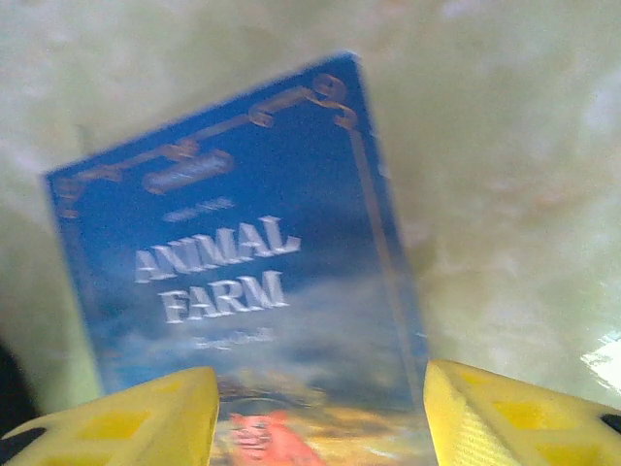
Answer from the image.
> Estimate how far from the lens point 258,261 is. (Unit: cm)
13.8 centimeters from the camera.
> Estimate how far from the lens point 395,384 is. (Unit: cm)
12.9 centimeters from the camera.
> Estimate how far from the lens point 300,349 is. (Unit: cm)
13.8 centimeters from the camera.
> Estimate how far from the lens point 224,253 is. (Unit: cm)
14.2 centimeters from the camera.
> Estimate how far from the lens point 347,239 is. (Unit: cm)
12.8 centimeters from the camera.
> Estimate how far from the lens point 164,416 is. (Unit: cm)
6.7 centimeters from the camera.
